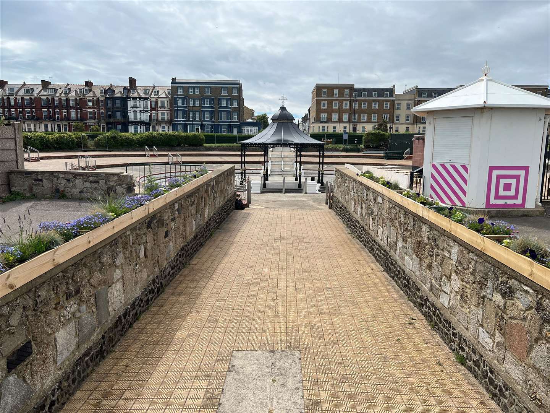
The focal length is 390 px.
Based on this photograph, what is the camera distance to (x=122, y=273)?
4820 mm

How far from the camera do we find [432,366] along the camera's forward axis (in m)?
4.29

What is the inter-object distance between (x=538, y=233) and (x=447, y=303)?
369 centimetres

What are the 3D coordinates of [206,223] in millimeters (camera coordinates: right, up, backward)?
(-1704, -422, -9617)

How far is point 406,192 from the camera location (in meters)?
6.90

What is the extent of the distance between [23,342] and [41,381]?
1.47 ft

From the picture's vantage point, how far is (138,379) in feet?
13.0

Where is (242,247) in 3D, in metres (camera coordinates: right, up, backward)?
(-0.76, -0.96, -9.08)

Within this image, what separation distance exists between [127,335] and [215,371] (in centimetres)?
147

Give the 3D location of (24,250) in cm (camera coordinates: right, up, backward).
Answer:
(-212, -37, -328)

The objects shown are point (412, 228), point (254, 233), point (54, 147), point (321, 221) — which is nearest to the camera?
point (412, 228)

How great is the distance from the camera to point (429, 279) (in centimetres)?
538

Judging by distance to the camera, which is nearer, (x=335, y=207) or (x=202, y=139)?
(x=335, y=207)

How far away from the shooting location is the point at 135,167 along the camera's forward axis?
28.4 meters

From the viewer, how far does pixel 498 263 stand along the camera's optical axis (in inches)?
144

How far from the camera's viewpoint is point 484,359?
387 centimetres

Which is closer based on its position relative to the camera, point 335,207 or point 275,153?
point 335,207

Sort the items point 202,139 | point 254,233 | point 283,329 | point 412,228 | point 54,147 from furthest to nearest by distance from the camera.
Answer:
point 202,139 → point 54,147 → point 254,233 → point 412,228 → point 283,329

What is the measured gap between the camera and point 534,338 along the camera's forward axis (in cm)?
313

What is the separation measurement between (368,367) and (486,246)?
5.85 feet

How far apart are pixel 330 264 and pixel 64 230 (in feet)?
17.3

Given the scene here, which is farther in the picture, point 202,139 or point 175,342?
point 202,139

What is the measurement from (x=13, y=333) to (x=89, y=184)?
10450mm
